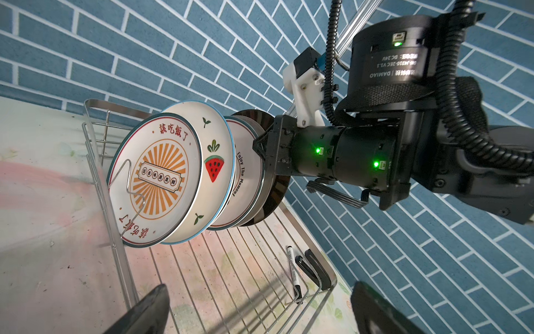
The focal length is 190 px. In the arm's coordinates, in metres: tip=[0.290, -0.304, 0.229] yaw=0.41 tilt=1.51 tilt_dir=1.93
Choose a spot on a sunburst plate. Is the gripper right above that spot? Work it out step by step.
Sunburst plate: pixel (156, 179)
Where the gripper would land: below the image
Offset right in the image ~ -0.093 m
Offset up in the image ~ 0.189 m
Image right, in the arm's axes = (cos(yaw), sin(yaw)) = (cos(0.41), sin(0.41)) = (0.917, 0.399)
Image up, in the arm's axes = (-sin(yaw), cos(yaw)) = (-0.399, 0.917)
Move = offset right * image right + offset up * image up = -0.093 * (0.917, 0.399) + 0.189 * (-0.399, 0.917) = (-0.161, 0.136) m
Goal = tip + move = (0.290, -0.304) + (-0.161, 0.136) = (0.129, -0.168) m
Length of the move = sqrt((-0.161)**2 + 0.136**2) = 0.211 m
Lined up (within 0.02 m)? 0.211 >= 0.02, so no
